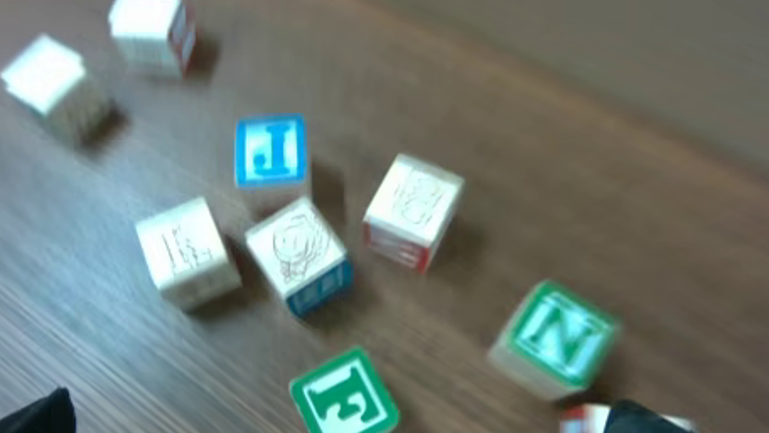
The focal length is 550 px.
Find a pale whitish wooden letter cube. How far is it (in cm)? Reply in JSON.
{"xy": [193, 270], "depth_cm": 21.6}
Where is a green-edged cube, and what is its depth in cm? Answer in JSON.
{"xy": [346, 405], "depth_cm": 18.9}
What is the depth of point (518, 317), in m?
0.200
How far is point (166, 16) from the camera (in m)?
0.273
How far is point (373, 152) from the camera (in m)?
0.267
